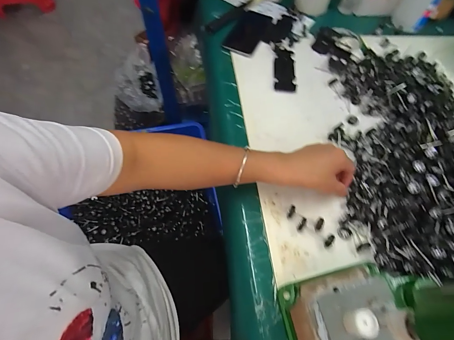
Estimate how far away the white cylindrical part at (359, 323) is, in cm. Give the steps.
Endpoints: (343, 323), (379, 323)
Real size ≈ 3.9 cm
Size in pixels = 379 - 343 = 36 px
Focal length ≈ 260 px
Depth = focal length * real size / size in pixels = 260 * 3.9 / 36 = 28.2 cm
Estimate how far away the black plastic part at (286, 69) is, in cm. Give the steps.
Endpoints: (284, 48), (285, 92)
Real size ≈ 9.5 cm
Size in pixels = sqrt((285 - 284)^2 + (92 - 48)^2) = 44 px
Depth = focal length * real size / size in pixels = 260 * 9.5 / 44 = 56.1 cm
